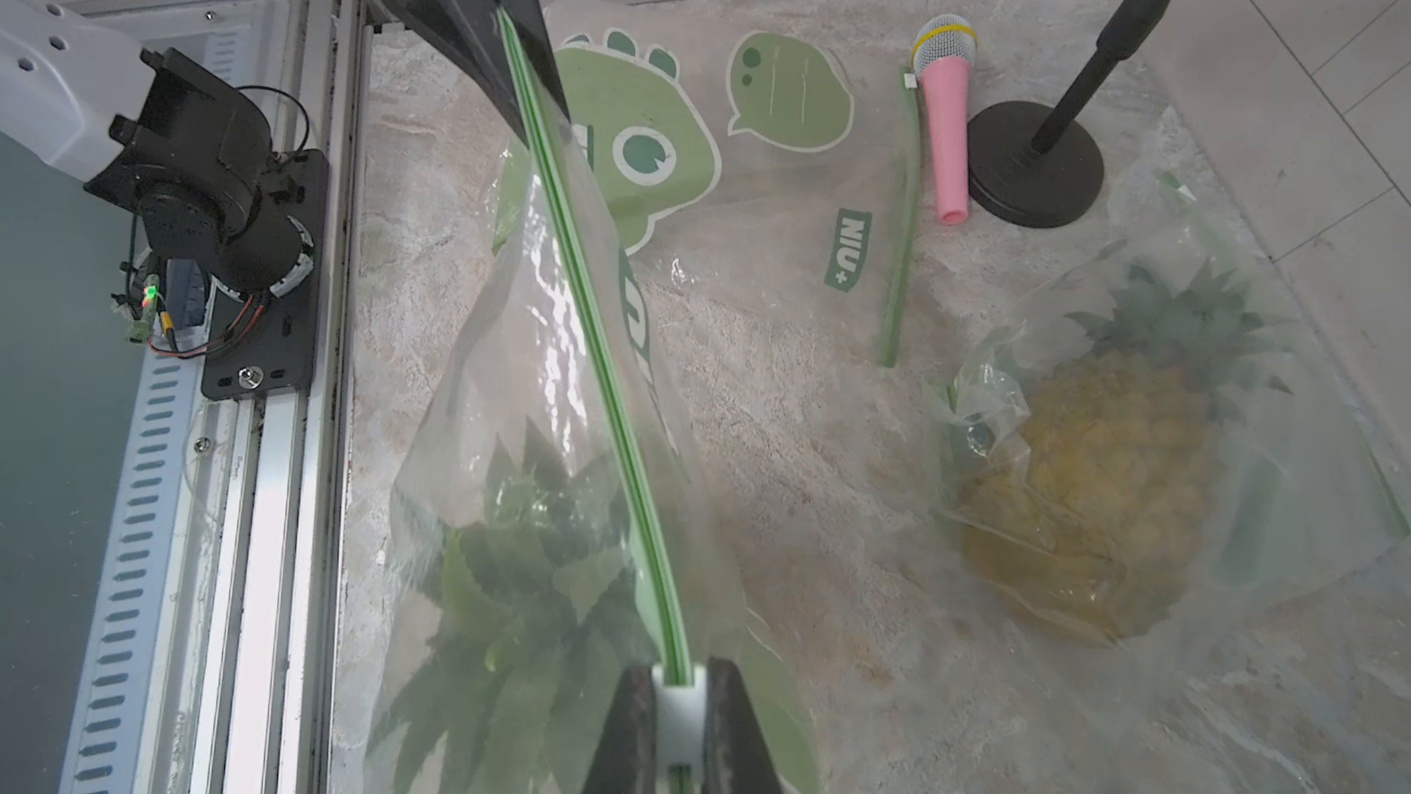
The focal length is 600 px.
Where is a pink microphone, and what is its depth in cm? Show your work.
Pixel: (943, 56)
Edges: (937, 213), (945, 15)
Span in pixels = sqrt((945 - 937)^2 + (213 - 15)^2) = 198 px
Real span: about 16.4 cm
Depth = focal length * real span / span in pixels = 600 * 16.4 / 198 = 49.7 cm
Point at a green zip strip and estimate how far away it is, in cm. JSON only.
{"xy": [913, 172], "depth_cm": 50.0}
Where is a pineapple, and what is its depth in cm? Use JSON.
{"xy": [1087, 517], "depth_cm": 29.1}
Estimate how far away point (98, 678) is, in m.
0.359
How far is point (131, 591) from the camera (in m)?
0.379
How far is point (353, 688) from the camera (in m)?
0.358
